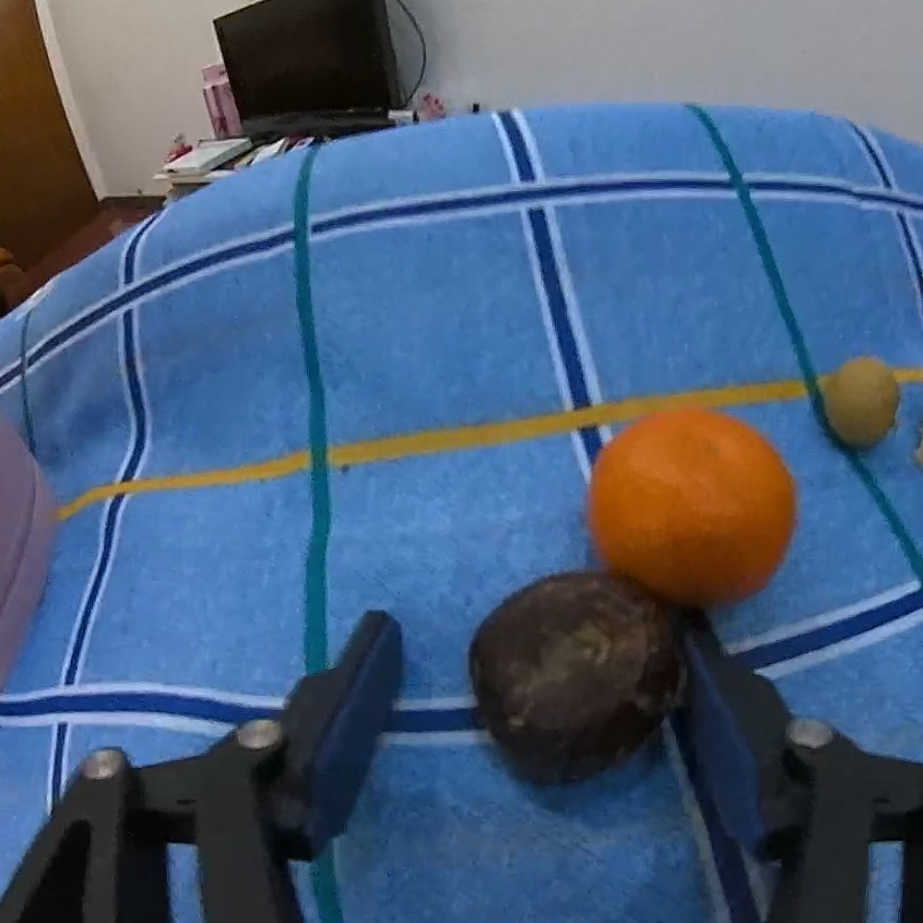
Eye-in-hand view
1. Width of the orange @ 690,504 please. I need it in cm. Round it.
About 5 cm.
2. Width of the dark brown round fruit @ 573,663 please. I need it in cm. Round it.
About 4 cm.
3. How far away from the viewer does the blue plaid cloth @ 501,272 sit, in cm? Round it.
I'd say 17 cm.
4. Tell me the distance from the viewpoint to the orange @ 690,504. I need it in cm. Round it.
11 cm or so.
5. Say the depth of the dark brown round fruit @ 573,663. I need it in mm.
Maybe 98 mm.
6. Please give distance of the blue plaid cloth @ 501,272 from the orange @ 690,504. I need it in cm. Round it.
Close to 10 cm.
